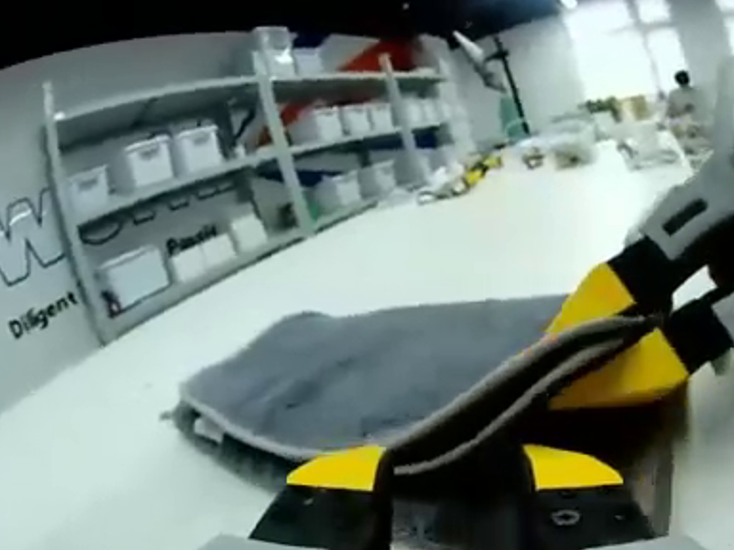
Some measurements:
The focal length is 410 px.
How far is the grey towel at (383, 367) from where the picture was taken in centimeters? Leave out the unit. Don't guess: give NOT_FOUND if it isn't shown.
24.0
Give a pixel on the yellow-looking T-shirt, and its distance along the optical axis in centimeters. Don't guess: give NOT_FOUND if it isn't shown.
NOT_FOUND
